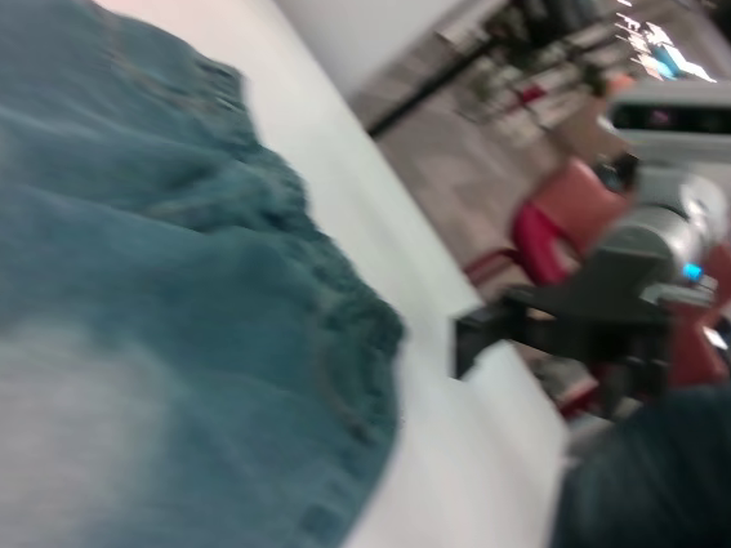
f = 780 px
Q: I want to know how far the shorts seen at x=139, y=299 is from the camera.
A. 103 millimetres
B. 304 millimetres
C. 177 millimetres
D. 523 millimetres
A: B.
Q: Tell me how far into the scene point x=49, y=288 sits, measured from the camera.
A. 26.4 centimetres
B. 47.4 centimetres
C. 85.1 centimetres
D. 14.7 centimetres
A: A.
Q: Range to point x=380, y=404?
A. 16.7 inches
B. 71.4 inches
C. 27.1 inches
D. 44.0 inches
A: A.
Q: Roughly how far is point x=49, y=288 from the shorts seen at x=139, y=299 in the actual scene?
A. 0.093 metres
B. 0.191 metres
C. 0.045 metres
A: C.
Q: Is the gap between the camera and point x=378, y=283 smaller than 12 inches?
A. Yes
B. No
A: B.
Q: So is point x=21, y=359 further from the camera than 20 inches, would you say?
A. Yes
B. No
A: B.
